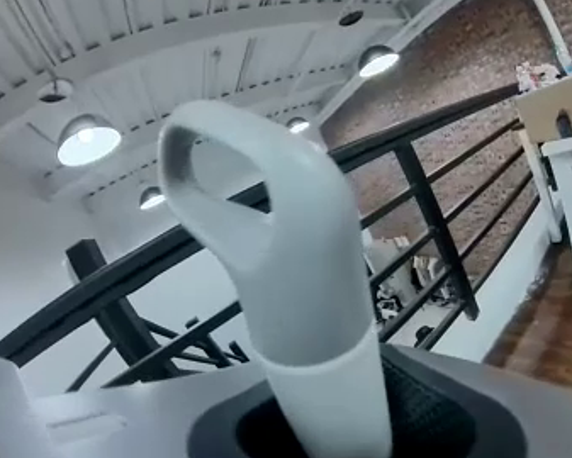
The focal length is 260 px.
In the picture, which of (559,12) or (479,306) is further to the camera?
(559,12)

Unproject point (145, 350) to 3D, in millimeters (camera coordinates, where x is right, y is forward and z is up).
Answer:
(-868, 1464, -703)

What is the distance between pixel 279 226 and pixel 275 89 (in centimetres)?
497.5

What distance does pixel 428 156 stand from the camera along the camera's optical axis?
155.46 inches

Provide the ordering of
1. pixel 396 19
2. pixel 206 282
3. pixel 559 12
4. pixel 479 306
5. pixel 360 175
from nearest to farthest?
pixel 479 306, pixel 559 12, pixel 396 19, pixel 206 282, pixel 360 175

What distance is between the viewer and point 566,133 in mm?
333

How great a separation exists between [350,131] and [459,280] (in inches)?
213.84

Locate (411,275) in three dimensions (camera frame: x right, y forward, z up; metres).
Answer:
(2.995, 5.664, -1.185)

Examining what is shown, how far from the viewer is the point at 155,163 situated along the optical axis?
5347 millimetres

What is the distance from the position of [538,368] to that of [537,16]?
358.1 centimetres

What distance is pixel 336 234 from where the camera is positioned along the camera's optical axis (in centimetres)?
6.7

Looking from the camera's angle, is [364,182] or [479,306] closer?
[479,306]

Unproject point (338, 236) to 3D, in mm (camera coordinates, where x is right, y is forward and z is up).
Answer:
(14, 67, -2)

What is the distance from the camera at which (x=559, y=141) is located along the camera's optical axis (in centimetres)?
35.5

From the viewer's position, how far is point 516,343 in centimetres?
70.4

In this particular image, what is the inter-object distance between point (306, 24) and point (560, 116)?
3.048 meters

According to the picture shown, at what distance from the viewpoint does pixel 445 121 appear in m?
0.864

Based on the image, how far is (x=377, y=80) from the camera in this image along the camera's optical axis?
13.650 ft

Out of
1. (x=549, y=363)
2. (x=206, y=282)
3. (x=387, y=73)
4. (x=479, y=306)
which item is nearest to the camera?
(x=549, y=363)

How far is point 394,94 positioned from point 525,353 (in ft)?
14.942

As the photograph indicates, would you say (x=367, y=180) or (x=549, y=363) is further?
(x=367, y=180)

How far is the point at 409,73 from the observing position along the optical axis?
3.457m

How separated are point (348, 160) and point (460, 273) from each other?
649 mm
